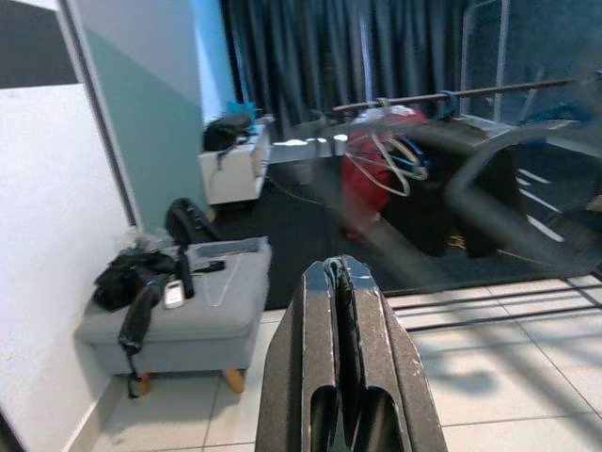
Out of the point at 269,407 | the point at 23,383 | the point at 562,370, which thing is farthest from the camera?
the point at 562,370

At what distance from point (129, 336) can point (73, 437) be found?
301mm

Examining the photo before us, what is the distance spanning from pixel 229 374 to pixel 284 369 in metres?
1.11

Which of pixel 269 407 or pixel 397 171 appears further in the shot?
pixel 397 171

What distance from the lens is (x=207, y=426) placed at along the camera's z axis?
1.04 metres

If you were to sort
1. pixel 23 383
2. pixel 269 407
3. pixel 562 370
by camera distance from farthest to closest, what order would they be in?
pixel 562 370
pixel 23 383
pixel 269 407

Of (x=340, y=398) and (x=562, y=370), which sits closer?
(x=340, y=398)

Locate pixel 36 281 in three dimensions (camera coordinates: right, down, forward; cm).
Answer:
(-63.9, 14.0, 90.6)

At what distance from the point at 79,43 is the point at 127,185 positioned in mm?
465

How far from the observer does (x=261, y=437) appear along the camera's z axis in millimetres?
63

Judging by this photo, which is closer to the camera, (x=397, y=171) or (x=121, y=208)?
(x=397, y=171)

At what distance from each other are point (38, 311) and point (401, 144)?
3.190 feet

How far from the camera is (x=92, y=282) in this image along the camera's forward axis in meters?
1.11

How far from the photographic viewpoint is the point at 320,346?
2.82 inches

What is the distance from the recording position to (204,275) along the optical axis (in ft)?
3.78

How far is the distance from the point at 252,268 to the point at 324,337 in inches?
44.35

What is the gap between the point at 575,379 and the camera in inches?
41.16

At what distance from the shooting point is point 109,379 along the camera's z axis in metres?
1.13

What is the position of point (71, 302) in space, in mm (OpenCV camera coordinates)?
(-621, 215, 1015)

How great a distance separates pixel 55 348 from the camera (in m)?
0.94

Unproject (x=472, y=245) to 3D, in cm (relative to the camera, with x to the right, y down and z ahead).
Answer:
(45.6, 6.0, 101.0)

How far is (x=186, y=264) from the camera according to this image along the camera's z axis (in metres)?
1.17

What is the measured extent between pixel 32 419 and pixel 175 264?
0.49 meters
